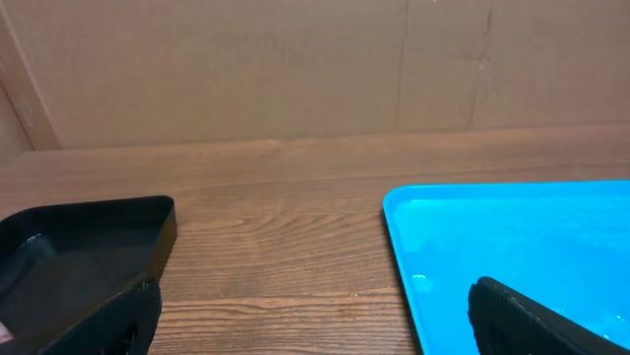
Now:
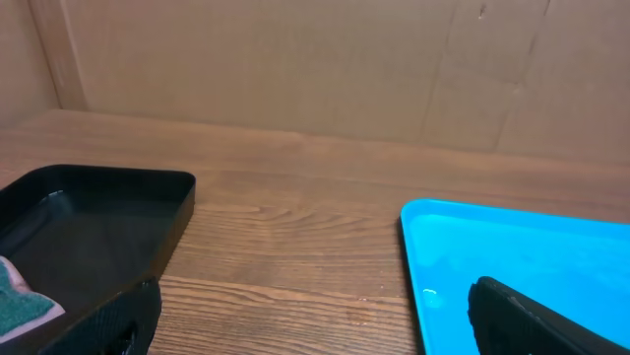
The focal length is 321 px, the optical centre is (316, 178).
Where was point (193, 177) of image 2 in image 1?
[171, 200]
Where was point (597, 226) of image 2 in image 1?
[574, 187]
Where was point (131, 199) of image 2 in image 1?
[113, 231]
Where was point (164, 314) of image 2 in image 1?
[158, 339]
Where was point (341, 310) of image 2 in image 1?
[333, 308]
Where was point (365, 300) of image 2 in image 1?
[357, 295]
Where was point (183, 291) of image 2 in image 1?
[174, 315]
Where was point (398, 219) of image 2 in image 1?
[381, 210]
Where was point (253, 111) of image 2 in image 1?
[227, 125]
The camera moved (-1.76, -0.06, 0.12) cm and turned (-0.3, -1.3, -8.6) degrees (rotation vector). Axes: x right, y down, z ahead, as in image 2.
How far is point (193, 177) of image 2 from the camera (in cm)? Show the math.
In image 1: (171, 200)
Lens distortion: small
Without the rotation = (171, 200) rotated by (0.3, 1.3, 8.6) degrees = (178, 177)
Parallax in x = 178 − 193 = -15 px
Pixels from centre = 178 − 316 = -138 px
Depth = (focal length × move right − pixels from centre × move ahead) / parallax = (321 × (-1.76) − (-138) × 0.12) / (-15) = (-564.96 − (-16.56)) / (-15) = -548.4 / (-15) = 36.6 cm
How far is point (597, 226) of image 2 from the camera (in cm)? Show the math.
In image 1: (574, 187)
Lens distortion: small
Without the rotation = (574, 187) rotated by (0.3, 1.3, 8.6) degrees = (582, 225)
Parallax in x = 582 − 597 = -15 px
Pixels from centre = 582 − 316 = 266 px
Depth = (focal length × move right − pixels from centre × move ahead) / parallax = (321 × (-1.76) − 266 × 0.12) / (-15) = (-564.96 − 31.92) / (-15) = -596.88 / (-15) = 39.8 cm
